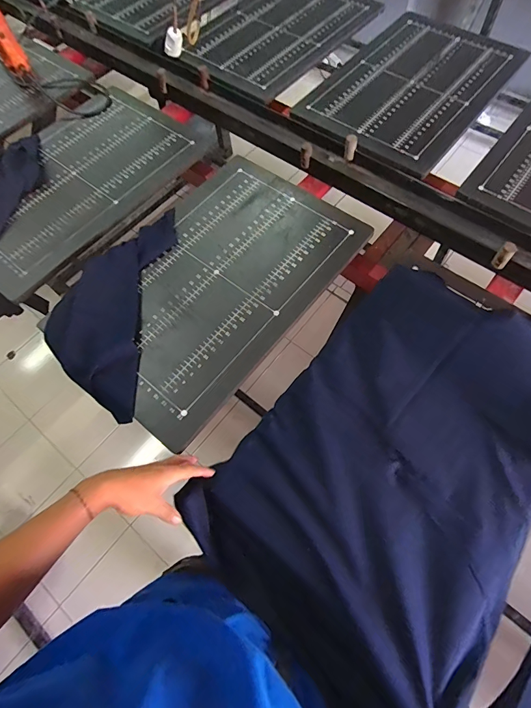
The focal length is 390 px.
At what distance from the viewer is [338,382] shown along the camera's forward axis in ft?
2.17

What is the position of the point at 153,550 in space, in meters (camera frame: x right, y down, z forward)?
(-0.419, 0.737, 1.512)

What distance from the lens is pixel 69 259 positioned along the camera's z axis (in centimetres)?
89.9

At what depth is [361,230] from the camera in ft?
2.70

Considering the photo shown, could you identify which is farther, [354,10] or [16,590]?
[354,10]

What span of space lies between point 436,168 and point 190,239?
61.6cm

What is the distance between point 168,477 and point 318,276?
471mm

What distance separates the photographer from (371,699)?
51.0 centimetres

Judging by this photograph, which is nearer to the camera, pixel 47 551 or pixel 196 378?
pixel 47 551

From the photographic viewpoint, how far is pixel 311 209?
856mm

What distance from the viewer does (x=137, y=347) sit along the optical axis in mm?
751

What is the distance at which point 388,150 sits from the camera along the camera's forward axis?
0.92 metres

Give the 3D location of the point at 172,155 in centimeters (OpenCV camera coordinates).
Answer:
(-24.2, -52.4, 100.5)

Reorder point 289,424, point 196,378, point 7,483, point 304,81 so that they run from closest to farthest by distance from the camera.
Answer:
point 289,424
point 196,378
point 304,81
point 7,483

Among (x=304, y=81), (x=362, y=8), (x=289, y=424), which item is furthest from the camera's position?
(x=362, y=8)

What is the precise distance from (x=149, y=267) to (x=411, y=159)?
673 mm

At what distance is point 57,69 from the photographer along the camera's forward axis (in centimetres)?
120.9

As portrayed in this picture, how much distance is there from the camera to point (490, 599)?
544 mm

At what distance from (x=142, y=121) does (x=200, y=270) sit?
1.806ft

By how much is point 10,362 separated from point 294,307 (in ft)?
5.87

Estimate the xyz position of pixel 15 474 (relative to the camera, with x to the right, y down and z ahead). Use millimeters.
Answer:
(-1055, 505, 1708)

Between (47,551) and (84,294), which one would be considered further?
(84,294)

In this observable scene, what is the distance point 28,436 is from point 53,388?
221 millimetres
